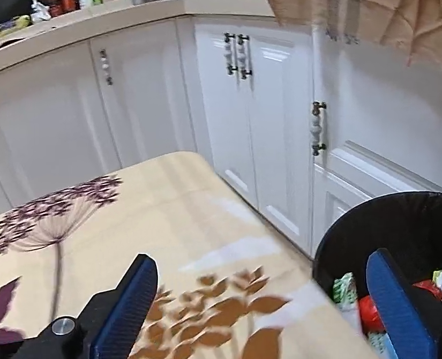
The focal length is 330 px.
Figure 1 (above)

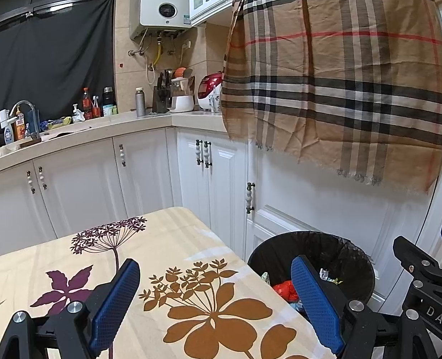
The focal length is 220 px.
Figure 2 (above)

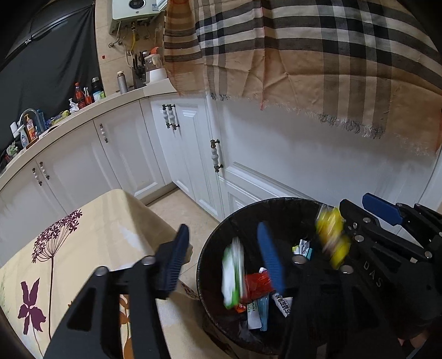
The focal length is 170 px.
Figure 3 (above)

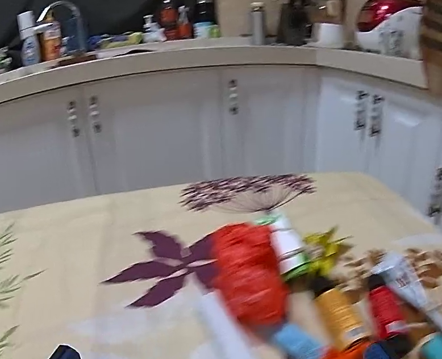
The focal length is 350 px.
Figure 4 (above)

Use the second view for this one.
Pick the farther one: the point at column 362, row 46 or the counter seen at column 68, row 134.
the counter seen at column 68, row 134
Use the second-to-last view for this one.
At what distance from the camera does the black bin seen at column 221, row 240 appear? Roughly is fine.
28cm
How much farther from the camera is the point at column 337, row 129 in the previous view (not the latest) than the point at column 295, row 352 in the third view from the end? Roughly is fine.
7cm
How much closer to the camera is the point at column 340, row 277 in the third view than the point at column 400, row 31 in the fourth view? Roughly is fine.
85cm
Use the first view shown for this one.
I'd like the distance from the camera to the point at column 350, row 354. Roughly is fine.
17cm
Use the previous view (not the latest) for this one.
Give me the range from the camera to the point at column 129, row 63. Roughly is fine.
100cm
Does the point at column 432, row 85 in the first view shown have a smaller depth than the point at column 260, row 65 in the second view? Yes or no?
yes
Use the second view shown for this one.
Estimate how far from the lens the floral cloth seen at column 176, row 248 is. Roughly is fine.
35cm
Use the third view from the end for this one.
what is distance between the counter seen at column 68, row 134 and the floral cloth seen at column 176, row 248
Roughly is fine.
89cm
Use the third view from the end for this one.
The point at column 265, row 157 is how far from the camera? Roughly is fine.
71cm
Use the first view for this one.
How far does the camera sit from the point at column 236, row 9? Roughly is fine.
73cm
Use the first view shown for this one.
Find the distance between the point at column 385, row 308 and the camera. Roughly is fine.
9cm
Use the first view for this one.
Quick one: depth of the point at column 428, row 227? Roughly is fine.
39cm
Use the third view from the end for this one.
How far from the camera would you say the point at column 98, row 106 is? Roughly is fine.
144cm
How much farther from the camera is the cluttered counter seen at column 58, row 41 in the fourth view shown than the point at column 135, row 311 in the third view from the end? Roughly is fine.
120cm
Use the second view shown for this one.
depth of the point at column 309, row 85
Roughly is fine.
45cm
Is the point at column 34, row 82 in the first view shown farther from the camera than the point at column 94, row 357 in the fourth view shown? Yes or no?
yes
